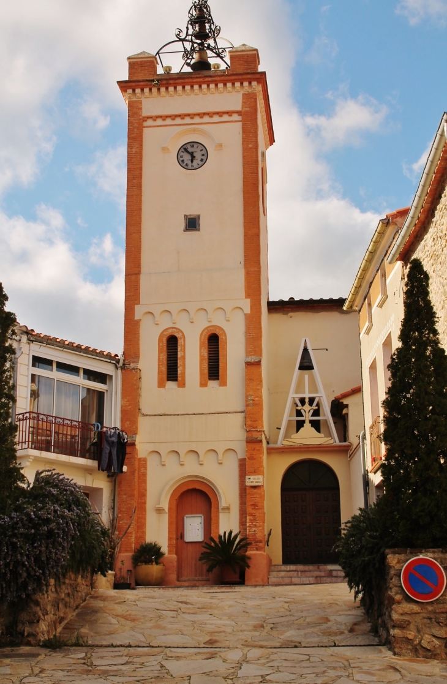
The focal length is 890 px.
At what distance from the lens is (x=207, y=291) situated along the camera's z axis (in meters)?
27.0

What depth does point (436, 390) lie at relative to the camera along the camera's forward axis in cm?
1169

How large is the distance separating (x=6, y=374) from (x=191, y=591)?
7626mm

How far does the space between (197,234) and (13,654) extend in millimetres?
17917

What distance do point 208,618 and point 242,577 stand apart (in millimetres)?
9882

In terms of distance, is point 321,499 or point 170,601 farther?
point 321,499

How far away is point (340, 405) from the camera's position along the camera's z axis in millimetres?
27422

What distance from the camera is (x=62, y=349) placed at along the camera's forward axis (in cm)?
2439

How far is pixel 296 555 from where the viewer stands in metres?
26.2

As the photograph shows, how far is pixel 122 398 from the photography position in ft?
85.4

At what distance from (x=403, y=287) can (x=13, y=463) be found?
7507mm

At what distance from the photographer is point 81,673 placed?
10.6 metres

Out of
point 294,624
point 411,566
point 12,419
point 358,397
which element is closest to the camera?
point 411,566

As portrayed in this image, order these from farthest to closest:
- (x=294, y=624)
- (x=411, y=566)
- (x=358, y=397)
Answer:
(x=358, y=397) > (x=294, y=624) > (x=411, y=566)

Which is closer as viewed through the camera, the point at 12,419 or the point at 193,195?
the point at 12,419

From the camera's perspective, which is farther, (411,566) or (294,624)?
(294,624)

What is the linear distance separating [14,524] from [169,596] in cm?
505

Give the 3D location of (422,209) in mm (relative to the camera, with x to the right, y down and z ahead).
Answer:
(3137, -2082, 13977)

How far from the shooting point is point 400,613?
10.9m

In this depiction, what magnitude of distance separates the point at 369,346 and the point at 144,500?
8.54 metres

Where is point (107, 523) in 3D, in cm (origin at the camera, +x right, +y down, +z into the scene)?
(-325, 507, 2484)

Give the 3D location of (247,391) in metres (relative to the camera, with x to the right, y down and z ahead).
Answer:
(0.68, 1.44, 25.77)

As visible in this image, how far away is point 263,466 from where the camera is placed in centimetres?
2533
